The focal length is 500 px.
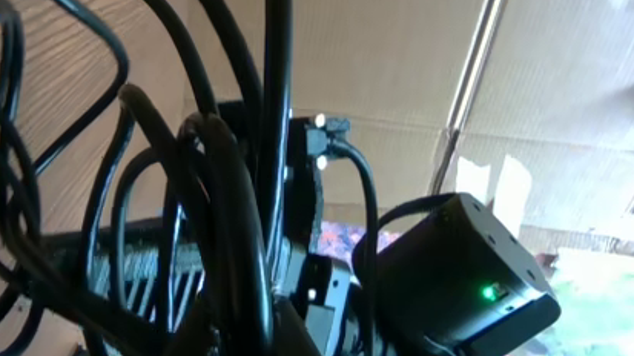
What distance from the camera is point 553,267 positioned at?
979 mm

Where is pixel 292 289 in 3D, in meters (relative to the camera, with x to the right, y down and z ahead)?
(-0.010, 0.042, 0.195)

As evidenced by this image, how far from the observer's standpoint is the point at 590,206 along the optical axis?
2.926ft

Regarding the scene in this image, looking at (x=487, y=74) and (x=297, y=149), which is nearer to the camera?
(x=297, y=149)

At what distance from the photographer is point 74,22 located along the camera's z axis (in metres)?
0.355

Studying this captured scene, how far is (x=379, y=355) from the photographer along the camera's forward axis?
0.258m

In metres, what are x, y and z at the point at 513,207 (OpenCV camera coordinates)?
(0.328, 0.048, 0.899)

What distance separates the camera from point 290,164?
224 mm

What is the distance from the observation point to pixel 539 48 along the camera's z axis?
0.729 m

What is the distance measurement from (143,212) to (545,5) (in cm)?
60.2

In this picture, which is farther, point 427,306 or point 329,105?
point 329,105

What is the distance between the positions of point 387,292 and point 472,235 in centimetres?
5.0

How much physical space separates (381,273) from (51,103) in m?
0.264

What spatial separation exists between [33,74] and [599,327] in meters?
1.118

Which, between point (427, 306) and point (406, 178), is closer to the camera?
point (427, 306)

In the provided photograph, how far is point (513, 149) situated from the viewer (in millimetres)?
830

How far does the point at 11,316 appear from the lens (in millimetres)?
350
